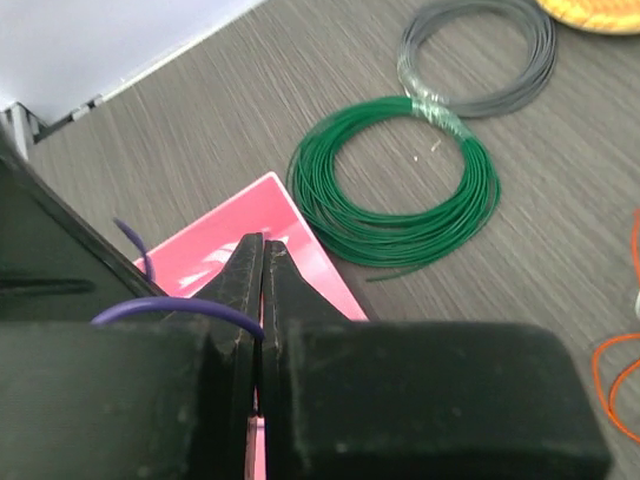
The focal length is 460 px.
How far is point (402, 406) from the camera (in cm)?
3.1
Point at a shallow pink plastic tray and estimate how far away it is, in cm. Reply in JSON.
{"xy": [186, 261], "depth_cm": 31.5}
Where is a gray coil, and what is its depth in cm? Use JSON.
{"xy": [536, 26], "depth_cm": 34.5}
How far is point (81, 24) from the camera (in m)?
0.49
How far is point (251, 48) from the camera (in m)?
0.45
